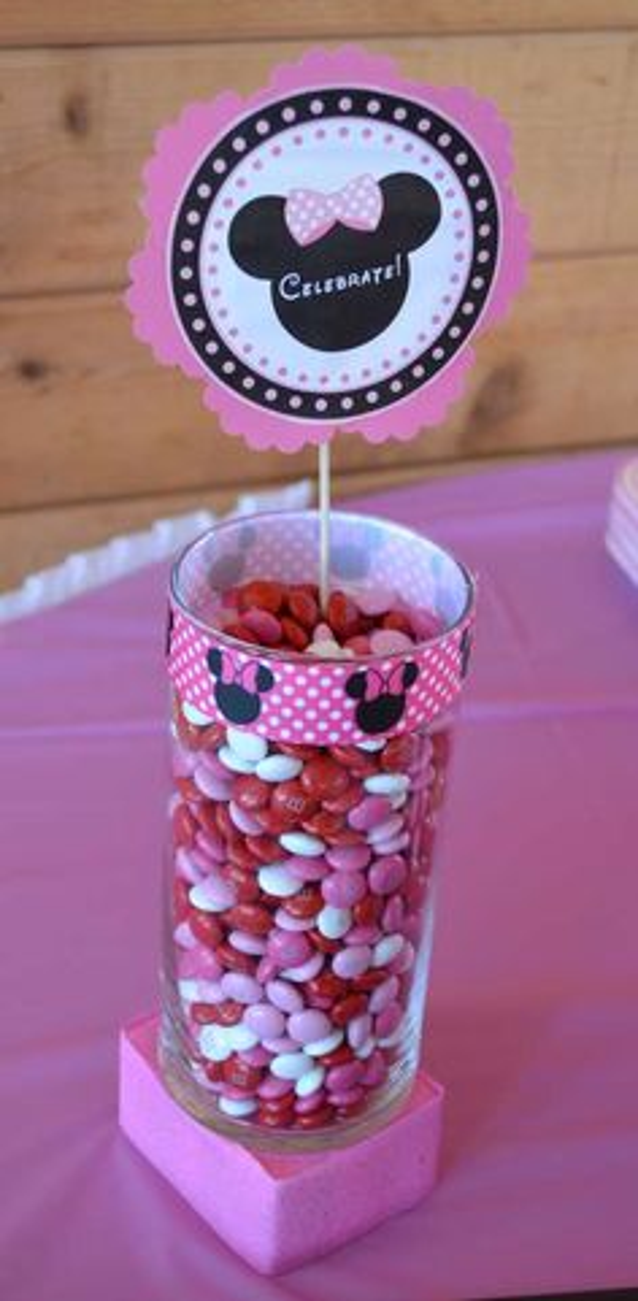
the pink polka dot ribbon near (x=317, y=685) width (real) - 0.023 meters.
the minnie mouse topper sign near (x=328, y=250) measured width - 0.111 meters.
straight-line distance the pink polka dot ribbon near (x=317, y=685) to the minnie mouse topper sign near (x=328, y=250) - 0.124 meters.
